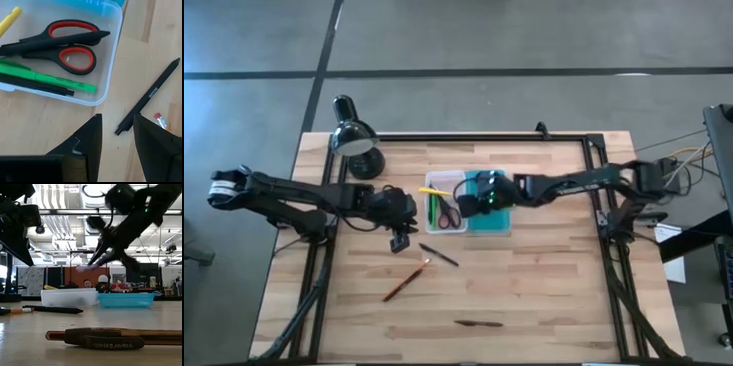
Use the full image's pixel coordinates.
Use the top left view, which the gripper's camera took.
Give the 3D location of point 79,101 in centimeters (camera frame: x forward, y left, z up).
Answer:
(21.4, 1.4, -1.4)

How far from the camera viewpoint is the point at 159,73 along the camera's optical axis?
0.25 meters

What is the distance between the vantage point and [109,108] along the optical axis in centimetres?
22.3

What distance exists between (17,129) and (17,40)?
0.12m

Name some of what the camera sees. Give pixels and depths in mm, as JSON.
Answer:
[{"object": "green pen", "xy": [44, 78], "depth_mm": 215}, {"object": "black pen", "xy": [148, 96], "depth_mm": 224}]

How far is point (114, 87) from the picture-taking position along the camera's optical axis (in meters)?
0.23

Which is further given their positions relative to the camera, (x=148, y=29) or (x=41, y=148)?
(x=148, y=29)

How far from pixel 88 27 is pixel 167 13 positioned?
0.16 m

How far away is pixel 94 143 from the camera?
0.07 meters

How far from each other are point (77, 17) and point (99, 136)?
0.22 m

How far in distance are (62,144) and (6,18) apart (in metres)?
0.23

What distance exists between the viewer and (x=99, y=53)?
248mm

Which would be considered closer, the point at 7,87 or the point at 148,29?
the point at 7,87

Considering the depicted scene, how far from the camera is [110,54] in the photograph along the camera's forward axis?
24.9 cm

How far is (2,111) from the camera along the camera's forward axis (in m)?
0.21

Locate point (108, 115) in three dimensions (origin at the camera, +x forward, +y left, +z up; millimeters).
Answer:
(220, -23, -34)

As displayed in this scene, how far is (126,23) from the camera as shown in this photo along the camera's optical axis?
0.885ft
